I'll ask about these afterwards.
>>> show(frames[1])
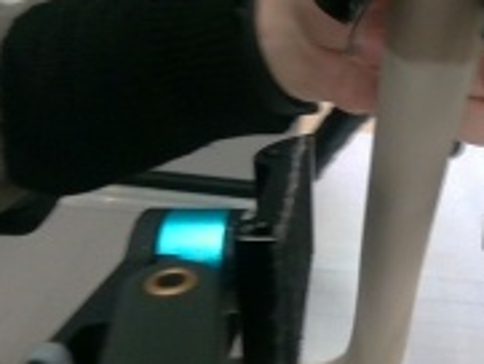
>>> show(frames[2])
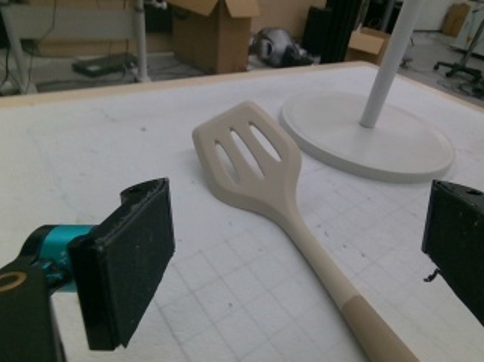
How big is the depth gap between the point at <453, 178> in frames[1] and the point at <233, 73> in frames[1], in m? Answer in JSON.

{"answer_m": 0.216}

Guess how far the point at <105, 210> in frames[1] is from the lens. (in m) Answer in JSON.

{"answer_m": 1.574}

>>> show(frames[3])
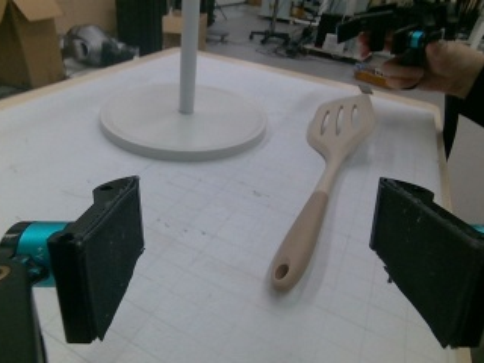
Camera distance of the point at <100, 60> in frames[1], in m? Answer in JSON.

{"answer_m": 0.285}

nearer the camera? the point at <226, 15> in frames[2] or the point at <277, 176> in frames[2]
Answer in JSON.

{"answer": "point at <277, 176> in frames[2]"}

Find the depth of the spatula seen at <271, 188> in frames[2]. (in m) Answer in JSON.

{"answer_m": 0.254}

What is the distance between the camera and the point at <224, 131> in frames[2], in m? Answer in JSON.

{"answer_m": 0.284}

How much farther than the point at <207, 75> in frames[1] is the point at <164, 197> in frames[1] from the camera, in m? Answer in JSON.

{"answer_m": 1.350}

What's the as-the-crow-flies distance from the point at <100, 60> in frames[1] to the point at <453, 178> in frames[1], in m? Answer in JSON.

{"answer_m": 0.312}

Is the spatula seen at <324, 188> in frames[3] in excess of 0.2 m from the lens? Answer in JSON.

{"answer": true}

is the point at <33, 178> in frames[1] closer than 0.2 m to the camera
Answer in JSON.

{"answer": false}

